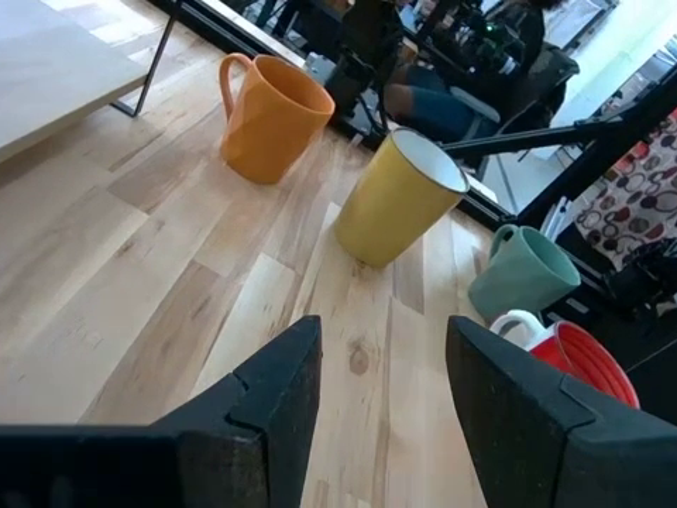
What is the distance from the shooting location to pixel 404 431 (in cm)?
34.6

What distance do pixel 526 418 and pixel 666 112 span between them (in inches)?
28.27

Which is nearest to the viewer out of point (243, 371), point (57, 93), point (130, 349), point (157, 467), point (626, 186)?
point (157, 467)

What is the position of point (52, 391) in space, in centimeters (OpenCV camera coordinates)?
(-14.6, 7.0, 23.3)

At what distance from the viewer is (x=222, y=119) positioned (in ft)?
1.70

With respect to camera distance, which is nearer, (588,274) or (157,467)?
(157,467)

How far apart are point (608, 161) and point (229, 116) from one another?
1.794 ft

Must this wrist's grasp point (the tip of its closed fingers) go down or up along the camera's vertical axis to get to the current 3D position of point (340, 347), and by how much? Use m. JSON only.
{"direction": "down", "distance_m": 0.056}

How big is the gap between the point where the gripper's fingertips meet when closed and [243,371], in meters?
0.04

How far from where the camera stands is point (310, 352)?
0.09 m

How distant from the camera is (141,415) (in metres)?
0.25

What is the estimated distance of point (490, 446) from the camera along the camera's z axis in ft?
0.27

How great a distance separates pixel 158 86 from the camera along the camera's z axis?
0.49 metres

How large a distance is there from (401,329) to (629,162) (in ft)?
10.53

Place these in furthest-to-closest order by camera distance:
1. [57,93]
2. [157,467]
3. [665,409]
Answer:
1. [665,409]
2. [57,93]
3. [157,467]

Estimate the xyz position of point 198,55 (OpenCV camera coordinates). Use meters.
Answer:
(-0.183, -0.258, 0.598)

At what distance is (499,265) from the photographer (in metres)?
0.52

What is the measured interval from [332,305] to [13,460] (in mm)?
369

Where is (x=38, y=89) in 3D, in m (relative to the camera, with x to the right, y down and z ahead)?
(-0.204, -0.112, 0.313)

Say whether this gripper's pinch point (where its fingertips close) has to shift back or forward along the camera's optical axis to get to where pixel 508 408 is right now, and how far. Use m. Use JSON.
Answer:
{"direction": "back", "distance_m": 0.035}

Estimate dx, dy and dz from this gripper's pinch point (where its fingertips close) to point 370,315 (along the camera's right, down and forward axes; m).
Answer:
(0.017, 0.037, 0.313)

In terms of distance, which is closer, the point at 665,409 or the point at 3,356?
the point at 3,356

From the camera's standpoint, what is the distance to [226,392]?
0.07m

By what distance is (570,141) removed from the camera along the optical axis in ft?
2.15

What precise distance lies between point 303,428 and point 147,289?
0.26 meters

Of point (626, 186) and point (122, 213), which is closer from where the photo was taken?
point (122, 213)

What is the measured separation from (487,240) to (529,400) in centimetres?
68.1
